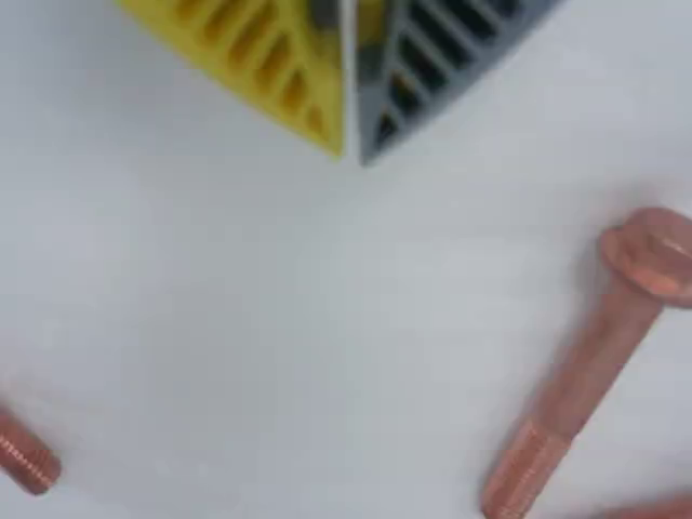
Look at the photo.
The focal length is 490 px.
Input: Find the distance between the spot at pixel 92,429 and the camera. Answer in cm. Number only.
Output: 17.9
Input: Find the distance between the spot at pixel 238,500 and the camera. Answer in cm. Number only.
Output: 17.1
Input: Find the distance between the spot at pixel 135,367 and the camera. Answer in cm. Number only.
Output: 17.3
